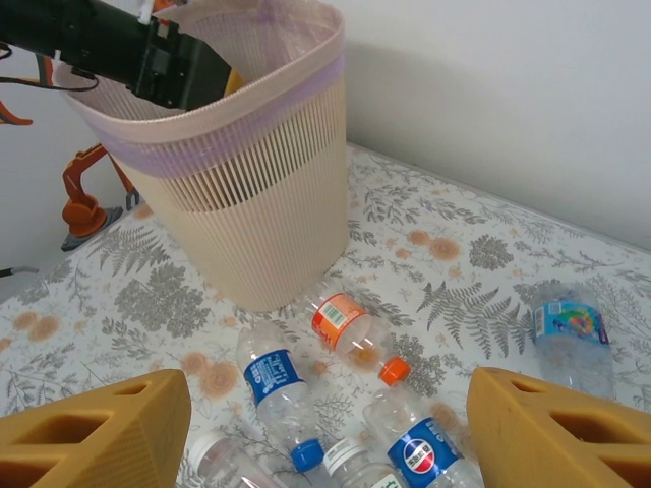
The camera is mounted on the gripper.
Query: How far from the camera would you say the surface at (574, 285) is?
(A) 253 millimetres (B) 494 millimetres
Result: (B)
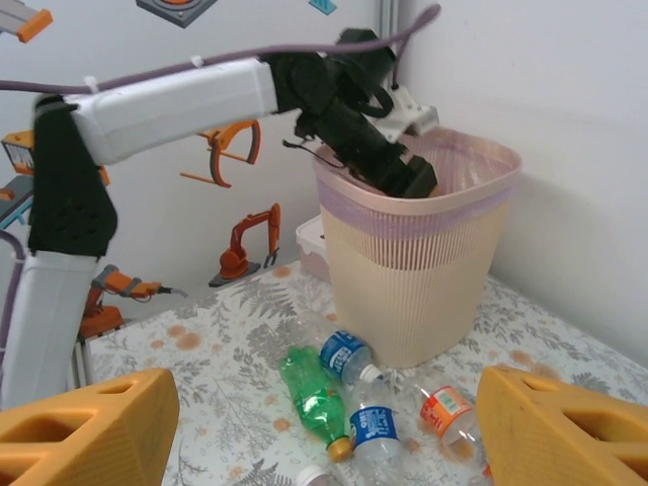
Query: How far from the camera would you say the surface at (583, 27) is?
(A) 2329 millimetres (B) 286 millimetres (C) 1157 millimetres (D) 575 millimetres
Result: (D)
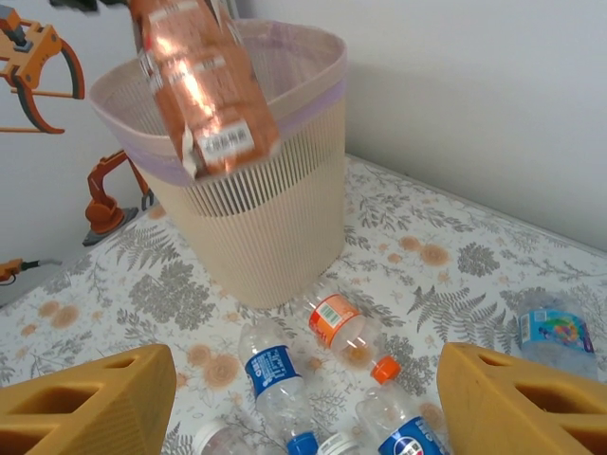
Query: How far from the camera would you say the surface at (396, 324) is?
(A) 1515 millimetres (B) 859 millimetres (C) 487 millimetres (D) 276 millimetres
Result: (C)
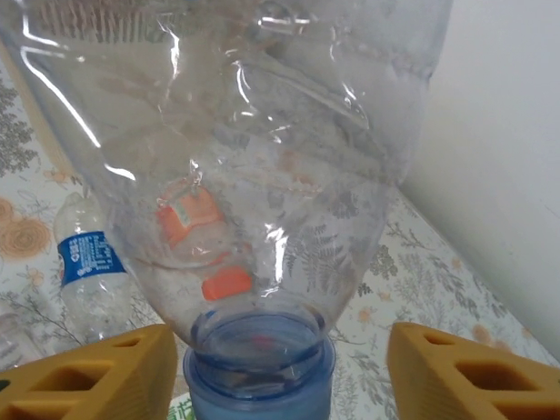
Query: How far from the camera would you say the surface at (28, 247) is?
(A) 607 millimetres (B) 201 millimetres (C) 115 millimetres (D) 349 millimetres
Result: (D)
